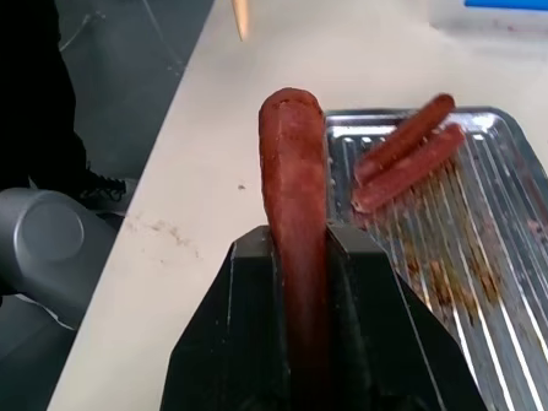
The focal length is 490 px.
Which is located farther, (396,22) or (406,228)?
(396,22)

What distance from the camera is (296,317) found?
7.7 centimetres

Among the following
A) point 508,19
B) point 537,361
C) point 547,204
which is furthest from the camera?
point 508,19

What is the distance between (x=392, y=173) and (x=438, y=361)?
8.49 inches

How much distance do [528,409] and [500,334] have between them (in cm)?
3.3

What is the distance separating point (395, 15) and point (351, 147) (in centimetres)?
18.1

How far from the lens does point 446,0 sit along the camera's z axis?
0.370m

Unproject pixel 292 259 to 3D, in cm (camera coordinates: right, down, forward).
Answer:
(0.3, 0.9, 8.2)

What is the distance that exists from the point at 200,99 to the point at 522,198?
8.43 inches

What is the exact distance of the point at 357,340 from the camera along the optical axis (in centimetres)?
6.2

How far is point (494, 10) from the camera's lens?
0.362 m

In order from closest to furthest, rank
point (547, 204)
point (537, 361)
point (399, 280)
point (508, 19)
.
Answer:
1. point (399, 280)
2. point (537, 361)
3. point (547, 204)
4. point (508, 19)

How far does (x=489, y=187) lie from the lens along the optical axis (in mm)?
270

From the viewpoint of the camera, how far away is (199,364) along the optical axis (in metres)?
0.061

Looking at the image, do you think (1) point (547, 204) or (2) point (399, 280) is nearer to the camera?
(2) point (399, 280)

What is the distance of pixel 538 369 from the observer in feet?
0.681

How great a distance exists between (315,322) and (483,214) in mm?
212

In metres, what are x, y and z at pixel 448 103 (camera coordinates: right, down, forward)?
(0.106, -0.062, 0.292)

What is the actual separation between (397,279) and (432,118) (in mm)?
239

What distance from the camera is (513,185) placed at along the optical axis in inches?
10.62

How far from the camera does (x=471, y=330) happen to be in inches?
8.64

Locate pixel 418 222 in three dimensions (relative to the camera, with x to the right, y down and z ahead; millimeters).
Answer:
(77, 9, 258)

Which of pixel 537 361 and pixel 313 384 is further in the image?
pixel 537 361
